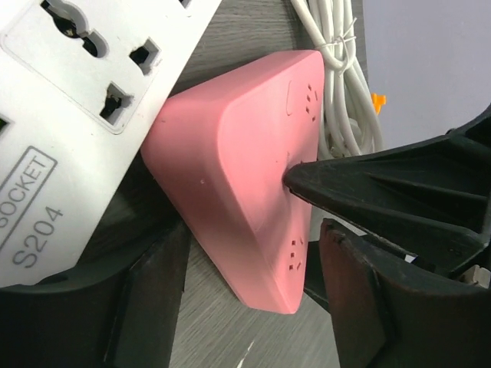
Operator: Which way, and how far, should the hand shift sideways to be centered on the white power strip?
Robot: 4.4 centimetres to the left
